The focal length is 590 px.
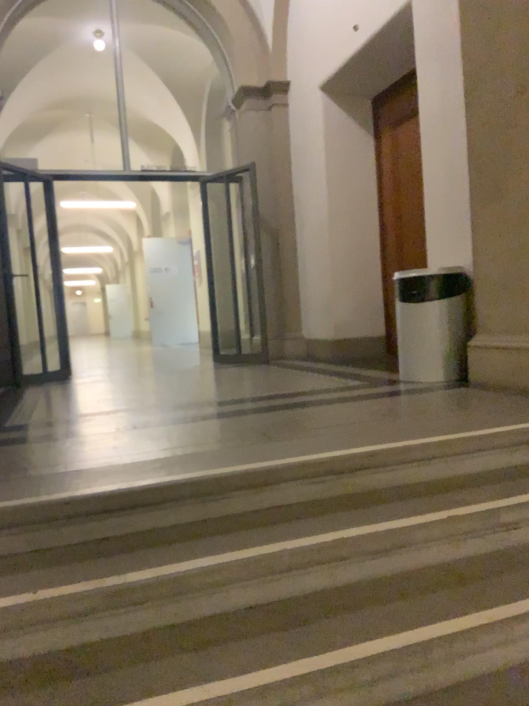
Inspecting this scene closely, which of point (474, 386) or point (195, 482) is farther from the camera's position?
point (474, 386)

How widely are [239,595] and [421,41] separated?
396 centimetres

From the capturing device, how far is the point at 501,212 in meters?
3.06

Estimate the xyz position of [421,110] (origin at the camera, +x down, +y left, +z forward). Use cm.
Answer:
(-165, -111, 414)

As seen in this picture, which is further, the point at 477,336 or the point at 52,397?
the point at 52,397

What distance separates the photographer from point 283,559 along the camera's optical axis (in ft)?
5.51

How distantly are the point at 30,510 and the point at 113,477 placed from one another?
277 millimetres

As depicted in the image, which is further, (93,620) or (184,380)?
(184,380)

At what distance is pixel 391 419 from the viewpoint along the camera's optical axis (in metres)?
2.58

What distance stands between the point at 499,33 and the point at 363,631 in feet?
9.42

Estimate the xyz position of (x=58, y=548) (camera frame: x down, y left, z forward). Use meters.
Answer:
(0.59, 0.60, 1.72)

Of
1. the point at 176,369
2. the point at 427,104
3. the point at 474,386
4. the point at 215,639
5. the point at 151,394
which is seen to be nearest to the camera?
the point at 215,639

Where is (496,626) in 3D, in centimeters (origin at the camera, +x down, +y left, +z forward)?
(72, -60, 152)

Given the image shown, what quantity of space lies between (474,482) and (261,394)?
1603 mm

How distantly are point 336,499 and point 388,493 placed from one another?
195 millimetres

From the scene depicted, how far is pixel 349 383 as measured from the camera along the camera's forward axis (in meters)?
3.73

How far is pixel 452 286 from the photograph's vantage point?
3689 mm

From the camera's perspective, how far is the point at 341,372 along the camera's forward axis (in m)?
4.27

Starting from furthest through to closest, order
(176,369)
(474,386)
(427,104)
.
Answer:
1. (176,369)
2. (427,104)
3. (474,386)

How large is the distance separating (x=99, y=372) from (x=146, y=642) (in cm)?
369

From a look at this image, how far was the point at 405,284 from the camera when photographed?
3.87m

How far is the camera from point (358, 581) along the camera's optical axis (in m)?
1.74

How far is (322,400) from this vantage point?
3205mm
